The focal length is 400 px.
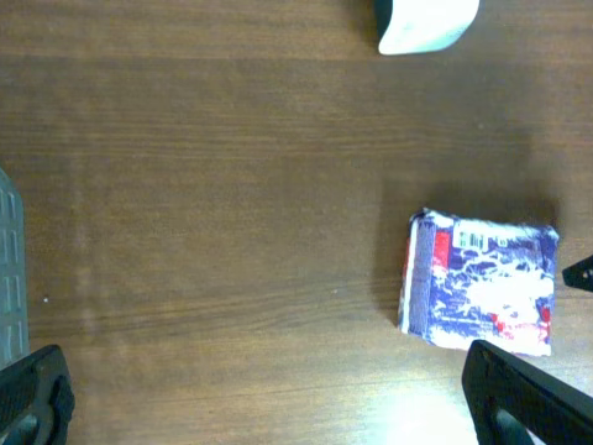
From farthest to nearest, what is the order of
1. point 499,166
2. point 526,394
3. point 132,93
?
point 499,166
point 132,93
point 526,394

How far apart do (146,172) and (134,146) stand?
1.11 inches

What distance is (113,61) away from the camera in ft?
1.255

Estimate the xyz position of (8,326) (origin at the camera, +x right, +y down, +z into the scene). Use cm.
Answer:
(-22.5, 8.2, 29.6)

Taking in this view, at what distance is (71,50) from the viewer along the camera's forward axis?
375 millimetres

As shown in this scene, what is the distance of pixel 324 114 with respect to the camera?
1.386 ft

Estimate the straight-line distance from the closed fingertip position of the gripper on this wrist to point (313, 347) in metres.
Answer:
0.320

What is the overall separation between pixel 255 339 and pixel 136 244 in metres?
0.147

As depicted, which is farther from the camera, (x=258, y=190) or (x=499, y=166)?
(x=499, y=166)

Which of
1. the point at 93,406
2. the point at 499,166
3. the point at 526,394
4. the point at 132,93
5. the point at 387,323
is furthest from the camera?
the point at 499,166

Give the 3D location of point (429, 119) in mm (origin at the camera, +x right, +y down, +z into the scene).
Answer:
(144, -112, 446)

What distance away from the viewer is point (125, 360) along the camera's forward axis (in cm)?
36.4

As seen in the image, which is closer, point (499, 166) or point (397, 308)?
point (397, 308)

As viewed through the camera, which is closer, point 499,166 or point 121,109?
point 121,109

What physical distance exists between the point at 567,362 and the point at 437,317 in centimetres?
20.3

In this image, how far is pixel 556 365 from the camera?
45.3 centimetres

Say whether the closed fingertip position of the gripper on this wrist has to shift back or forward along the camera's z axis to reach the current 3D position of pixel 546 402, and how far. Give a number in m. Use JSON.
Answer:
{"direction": "back", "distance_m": 0.024}

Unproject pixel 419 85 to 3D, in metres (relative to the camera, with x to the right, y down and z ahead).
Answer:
(0.134, -0.149, 0.447)

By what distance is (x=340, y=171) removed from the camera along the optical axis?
0.421m

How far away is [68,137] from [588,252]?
570 millimetres

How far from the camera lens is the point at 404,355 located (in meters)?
0.419

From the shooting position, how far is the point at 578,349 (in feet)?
1.511

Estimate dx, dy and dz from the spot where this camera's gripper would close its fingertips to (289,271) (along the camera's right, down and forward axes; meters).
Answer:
(0.000, 0.015, 0.307)

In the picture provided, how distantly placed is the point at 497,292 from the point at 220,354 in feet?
0.860

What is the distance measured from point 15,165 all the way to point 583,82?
24.60 inches

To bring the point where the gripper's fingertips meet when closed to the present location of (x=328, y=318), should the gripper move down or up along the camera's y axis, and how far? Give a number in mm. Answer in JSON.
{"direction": "down", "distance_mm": 62}

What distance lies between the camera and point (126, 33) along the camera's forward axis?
387 millimetres
